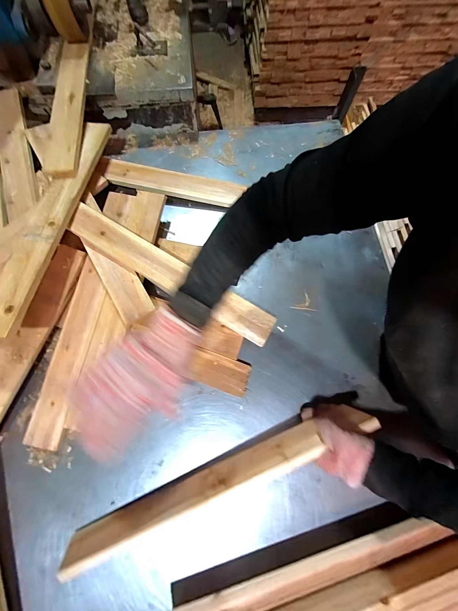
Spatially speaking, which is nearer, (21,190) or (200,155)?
(21,190)

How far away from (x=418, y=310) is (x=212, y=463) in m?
0.378

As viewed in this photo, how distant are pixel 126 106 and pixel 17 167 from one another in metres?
0.284

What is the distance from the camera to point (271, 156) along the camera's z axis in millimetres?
651

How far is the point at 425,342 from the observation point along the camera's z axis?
0.210 meters

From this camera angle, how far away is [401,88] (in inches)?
57.38

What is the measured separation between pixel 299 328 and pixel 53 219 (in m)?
0.498

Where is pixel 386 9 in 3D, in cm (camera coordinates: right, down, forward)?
(68.0, -128.0, 110.9)

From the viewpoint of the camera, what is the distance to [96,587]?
387mm

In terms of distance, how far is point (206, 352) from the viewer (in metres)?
0.476

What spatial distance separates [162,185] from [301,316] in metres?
0.424

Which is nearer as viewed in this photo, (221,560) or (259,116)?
(221,560)

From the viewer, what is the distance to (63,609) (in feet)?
1.239

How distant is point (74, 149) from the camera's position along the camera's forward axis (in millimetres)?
521

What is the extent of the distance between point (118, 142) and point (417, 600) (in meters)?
1.029

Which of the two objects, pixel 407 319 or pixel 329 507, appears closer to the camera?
pixel 407 319

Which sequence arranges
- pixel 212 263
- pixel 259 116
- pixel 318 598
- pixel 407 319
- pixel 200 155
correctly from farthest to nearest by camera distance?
pixel 259 116
pixel 200 155
pixel 318 598
pixel 212 263
pixel 407 319

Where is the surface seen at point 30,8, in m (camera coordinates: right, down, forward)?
(-0.419, -0.626, 0.542)

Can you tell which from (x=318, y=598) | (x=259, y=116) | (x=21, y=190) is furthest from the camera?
(x=259, y=116)

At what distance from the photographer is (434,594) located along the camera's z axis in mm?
343

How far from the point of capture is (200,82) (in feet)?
5.994

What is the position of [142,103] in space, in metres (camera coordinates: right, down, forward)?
(-0.205, -0.479, 0.610)

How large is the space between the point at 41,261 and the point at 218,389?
370 millimetres
